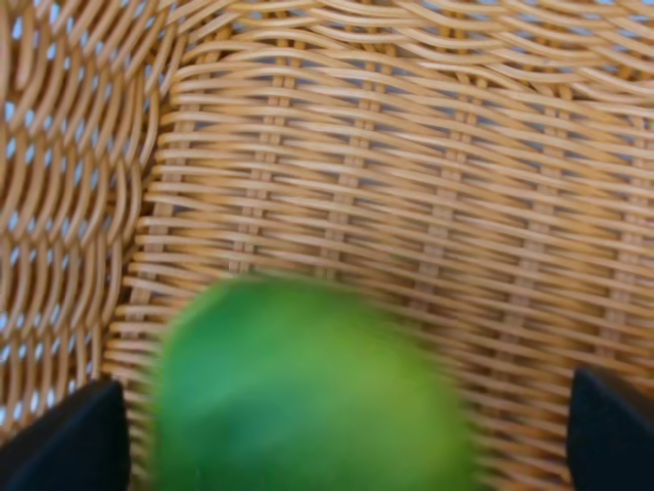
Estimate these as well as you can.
How far must the arm move sideways so the gripper is aligned with the green fruit @ (308, 393)? Answer in centimetres. Answer in JSON. Positive means left.
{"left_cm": 0.8}
What's the gripper-frame vertical offset between the gripper's line and the green fruit @ (308, 393)? Answer in centimetres. Answer in JSON. Count up as positive.
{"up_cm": 1.2}
